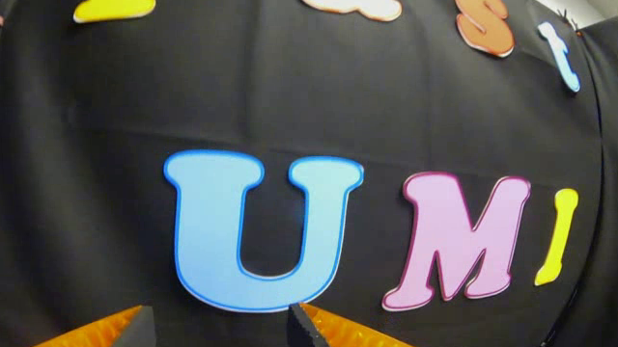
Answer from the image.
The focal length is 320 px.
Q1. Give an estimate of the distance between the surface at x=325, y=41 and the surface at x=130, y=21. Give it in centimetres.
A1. about 37.3 cm

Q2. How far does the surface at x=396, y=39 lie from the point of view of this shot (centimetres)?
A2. about 56.0 cm

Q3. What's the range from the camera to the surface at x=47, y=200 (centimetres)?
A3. about 39.1 cm

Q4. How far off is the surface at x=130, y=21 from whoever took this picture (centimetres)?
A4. about 44.6 cm

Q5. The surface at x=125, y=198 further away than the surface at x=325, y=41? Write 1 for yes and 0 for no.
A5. 0

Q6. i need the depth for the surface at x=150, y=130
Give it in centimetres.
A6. about 44.6 cm

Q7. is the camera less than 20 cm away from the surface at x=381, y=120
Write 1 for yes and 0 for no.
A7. 0

